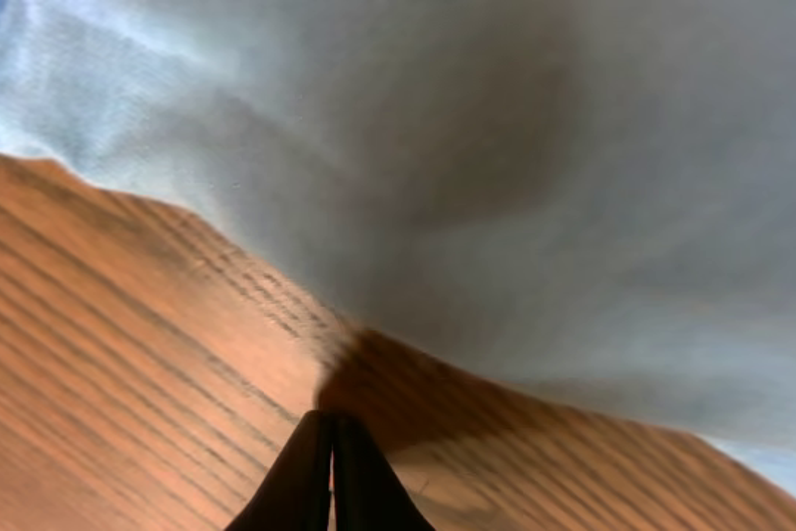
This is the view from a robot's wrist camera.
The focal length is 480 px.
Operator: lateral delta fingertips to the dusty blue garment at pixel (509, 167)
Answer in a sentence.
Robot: The arm's lateral step to align the jaws with the dusty blue garment at pixel (509, 167) is 2.5 cm right.
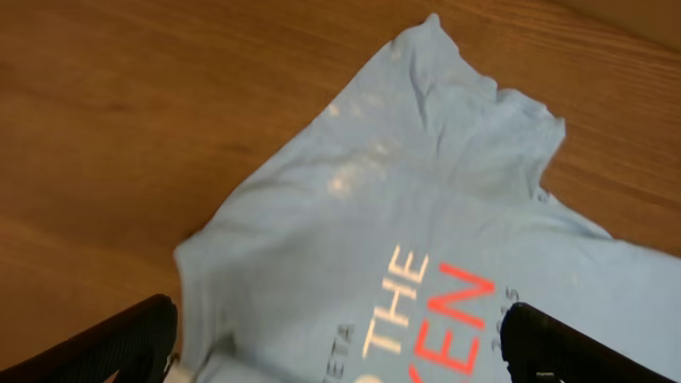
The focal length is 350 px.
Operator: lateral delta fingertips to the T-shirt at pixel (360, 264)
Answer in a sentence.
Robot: The arm's lateral step to align the jaws with the T-shirt at pixel (360, 264) is 1.6 cm right.
